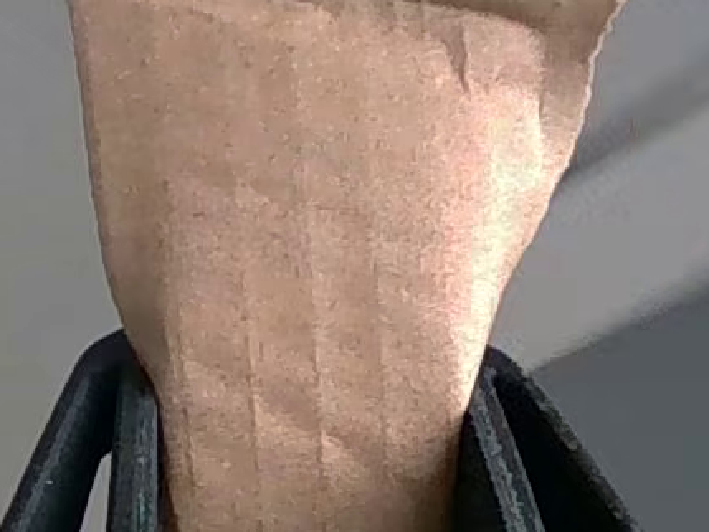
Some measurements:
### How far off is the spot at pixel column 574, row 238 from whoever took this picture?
I'd say 36.8 cm.

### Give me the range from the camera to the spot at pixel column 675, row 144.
That's 34.6 cm.

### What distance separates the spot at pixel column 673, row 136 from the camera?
The camera is 34.6 cm from the spot at pixel column 673, row 136.

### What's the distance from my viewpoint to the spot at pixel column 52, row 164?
Somewhere near 42.3 cm.

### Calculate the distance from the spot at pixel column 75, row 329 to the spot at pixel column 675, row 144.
It comes to 25.6 cm.

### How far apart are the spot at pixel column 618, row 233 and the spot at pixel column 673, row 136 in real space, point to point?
Close to 3.5 cm.

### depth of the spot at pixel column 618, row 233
Estimated at 36.4 cm.

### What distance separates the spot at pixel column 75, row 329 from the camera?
Looks like 46.6 cm.

